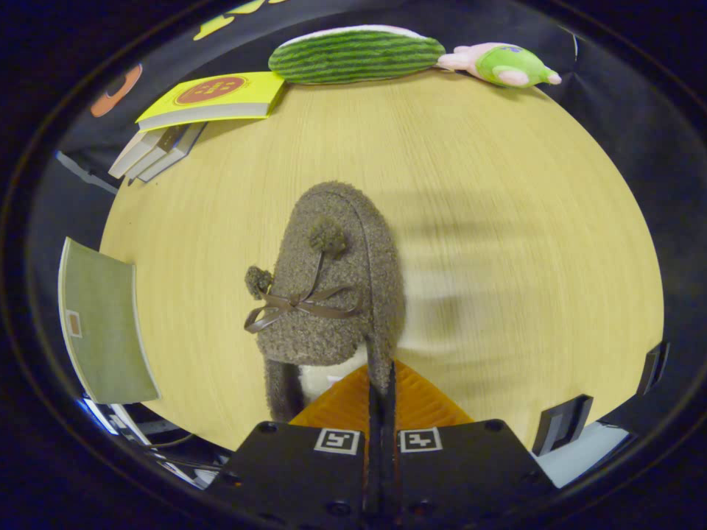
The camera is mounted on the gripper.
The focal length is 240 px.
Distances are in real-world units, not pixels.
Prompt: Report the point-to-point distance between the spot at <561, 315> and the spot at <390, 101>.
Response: 0.359 m.

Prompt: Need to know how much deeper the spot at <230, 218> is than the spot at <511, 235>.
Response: 0.082 m.

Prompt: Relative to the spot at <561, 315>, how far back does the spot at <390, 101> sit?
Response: 0.115 m.

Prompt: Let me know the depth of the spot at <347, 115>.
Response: 0.267 m.

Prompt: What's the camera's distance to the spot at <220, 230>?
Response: 0.258 m.

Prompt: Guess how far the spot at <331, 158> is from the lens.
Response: 0.247 m.

